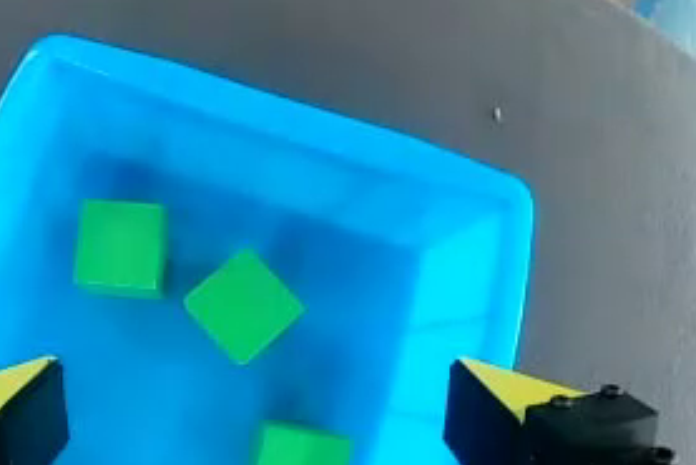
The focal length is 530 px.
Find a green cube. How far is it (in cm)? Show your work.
Position in the image: (244, 305)
Endpoints: (209, 336), (275, 277)
Apparent size = sqrt((275 - 209)**2 + (336 - 277)**2) = 89 px
True size ~ 2.9 cm
Depth = focal length * true size / apparent size = 530 * 2.9 / 89 = 17.3 cm
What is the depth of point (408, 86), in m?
0.247
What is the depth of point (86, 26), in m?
0.239
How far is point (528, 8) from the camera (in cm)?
27.6
